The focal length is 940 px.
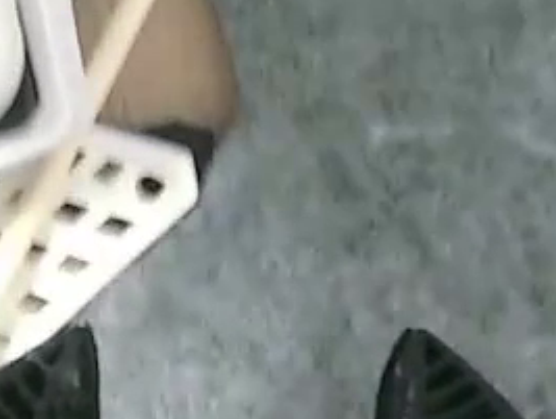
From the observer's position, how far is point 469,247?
19.8 centimetres

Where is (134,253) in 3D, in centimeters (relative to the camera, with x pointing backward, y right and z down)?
(-17.6, -2.7, 0.8)

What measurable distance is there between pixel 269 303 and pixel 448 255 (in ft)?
0.123

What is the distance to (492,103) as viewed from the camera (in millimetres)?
192

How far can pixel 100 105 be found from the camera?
0.173 metres

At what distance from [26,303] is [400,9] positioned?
9.2cm

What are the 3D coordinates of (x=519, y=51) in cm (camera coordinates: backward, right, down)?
(-19.1, 4.7, -3.1)

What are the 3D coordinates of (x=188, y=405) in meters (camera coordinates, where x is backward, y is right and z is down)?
(-0.197, -0.019, 0.041)

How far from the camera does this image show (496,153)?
7.66 inches

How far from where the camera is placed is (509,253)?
0.653 ft

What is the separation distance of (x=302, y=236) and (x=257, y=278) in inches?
0.50

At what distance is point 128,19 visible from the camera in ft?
0.558

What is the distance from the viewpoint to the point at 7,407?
109 millimetres

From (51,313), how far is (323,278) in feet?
0.183

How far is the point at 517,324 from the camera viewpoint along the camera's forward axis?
202mm

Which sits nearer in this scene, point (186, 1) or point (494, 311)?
point (186, 1)

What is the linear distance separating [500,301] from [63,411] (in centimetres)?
11.0

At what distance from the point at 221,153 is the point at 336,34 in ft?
0.105

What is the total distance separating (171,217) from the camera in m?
0.176
